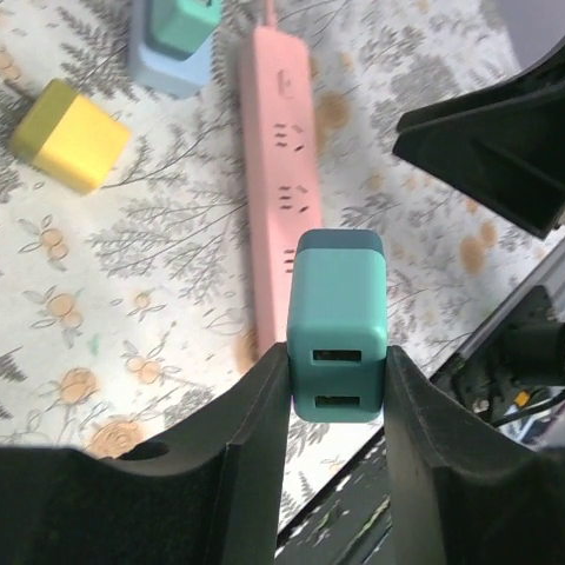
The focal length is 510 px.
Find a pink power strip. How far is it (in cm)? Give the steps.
Location: (276, 88)
Edge pixels: (247, 191), (318, 186)
Span in pixels = sqrt((318 - 247)^2 + (191 - 186)^2) = 71 px
Physical span ≈ 4.9 cm
Depth = focal length * physical span / span in pixels = 510 * 4.9 / 71 = 35.2 cm
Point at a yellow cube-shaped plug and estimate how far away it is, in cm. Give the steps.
Location: (67, 138)
Edge pixels: (47, 173), (95, 104)
Span in pixels = sqrt((95 - 47)^2 + (173 - 104)^2) = 84 px
Physical span ≈ 4.4 cm
Depth = focal length * physical span / span in pixels = 510 * 4.4 / 84 = 26.7 cm
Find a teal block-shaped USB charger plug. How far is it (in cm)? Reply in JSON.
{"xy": [338, 306], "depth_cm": 13.1}
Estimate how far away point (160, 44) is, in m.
0.283
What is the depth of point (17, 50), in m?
0.269
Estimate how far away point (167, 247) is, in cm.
31.1
